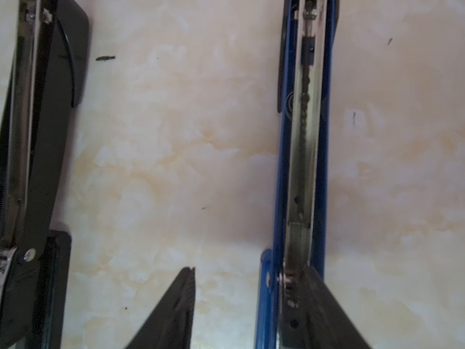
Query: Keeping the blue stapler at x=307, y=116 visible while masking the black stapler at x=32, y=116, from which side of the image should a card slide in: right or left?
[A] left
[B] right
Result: [A] left
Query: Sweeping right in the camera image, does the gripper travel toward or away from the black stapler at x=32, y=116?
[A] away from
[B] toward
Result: [A] away from
